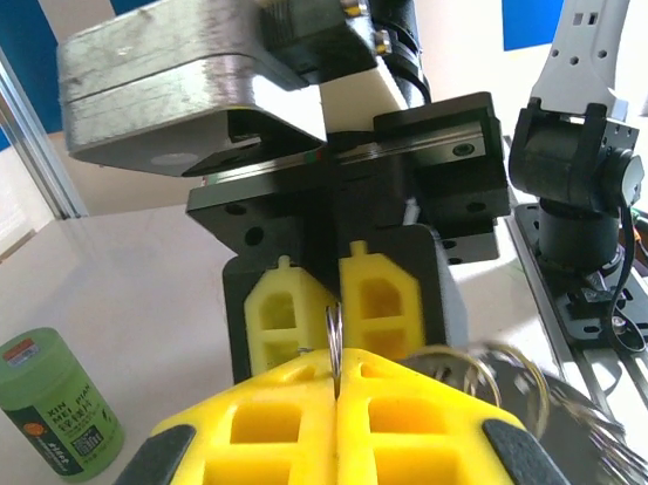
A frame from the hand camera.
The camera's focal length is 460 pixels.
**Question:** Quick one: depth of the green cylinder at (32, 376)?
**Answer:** 29.0 centimeters

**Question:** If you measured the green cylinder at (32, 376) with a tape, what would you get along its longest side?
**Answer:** 11.4 centimeters

